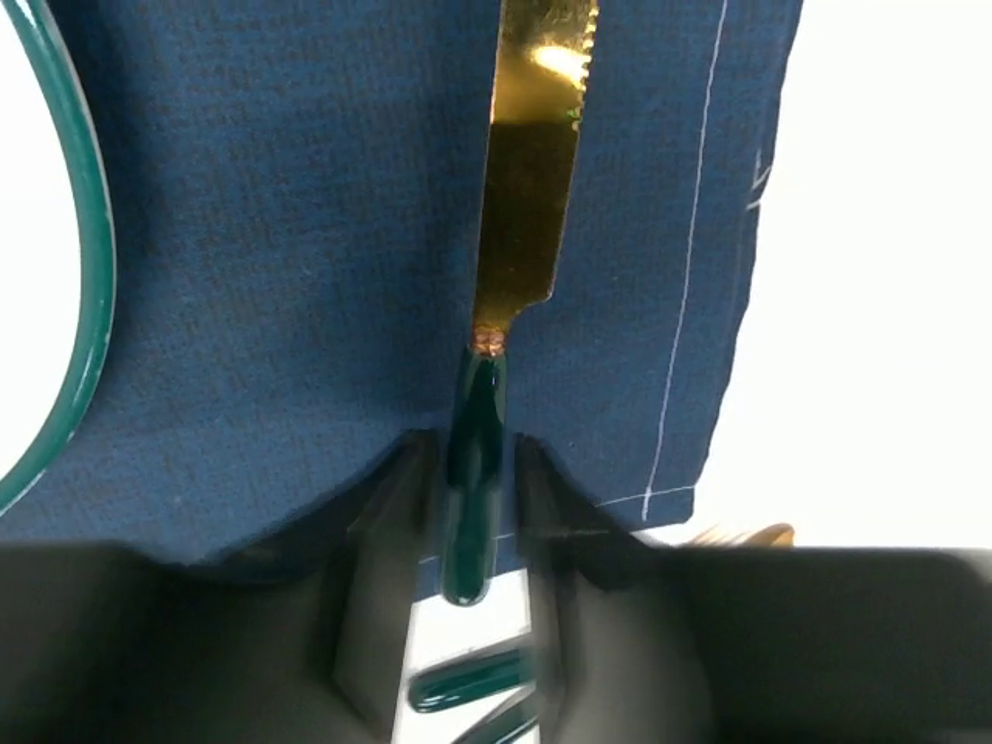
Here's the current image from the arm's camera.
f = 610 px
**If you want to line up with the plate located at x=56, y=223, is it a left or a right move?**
left

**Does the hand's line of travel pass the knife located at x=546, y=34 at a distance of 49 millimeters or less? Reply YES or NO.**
NO

